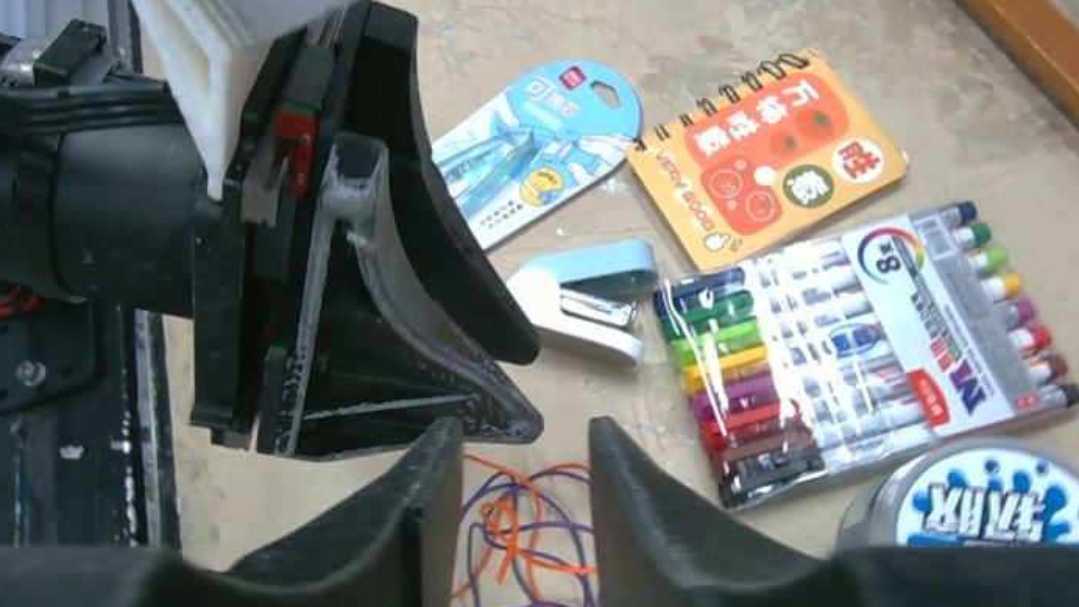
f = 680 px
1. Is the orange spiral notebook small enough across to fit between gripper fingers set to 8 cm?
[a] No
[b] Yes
a
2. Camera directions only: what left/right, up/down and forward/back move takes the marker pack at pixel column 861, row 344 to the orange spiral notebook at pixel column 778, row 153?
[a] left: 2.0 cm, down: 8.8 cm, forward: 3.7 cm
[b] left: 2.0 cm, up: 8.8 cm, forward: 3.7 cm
b
